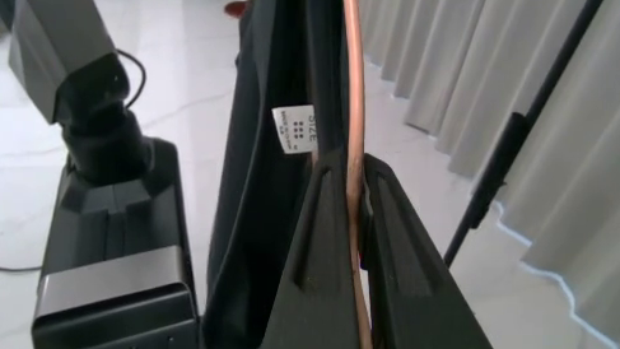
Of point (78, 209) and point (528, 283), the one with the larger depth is point (528, 283).
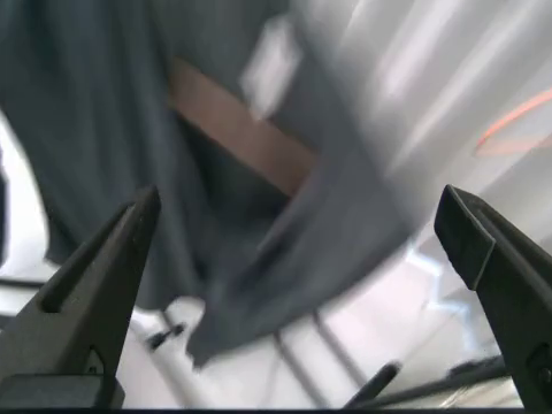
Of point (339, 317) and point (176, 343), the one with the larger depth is point (339, 317).
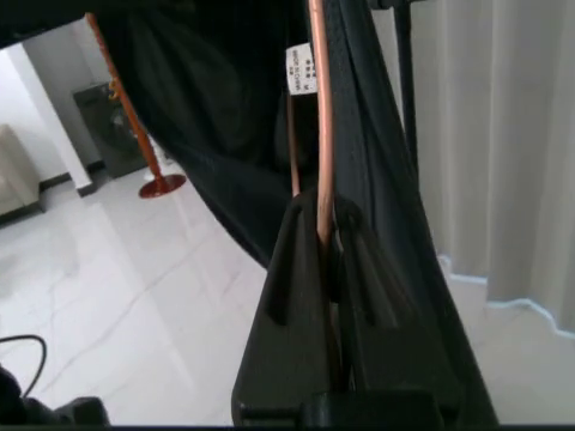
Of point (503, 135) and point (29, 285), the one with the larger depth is point (29, 285).
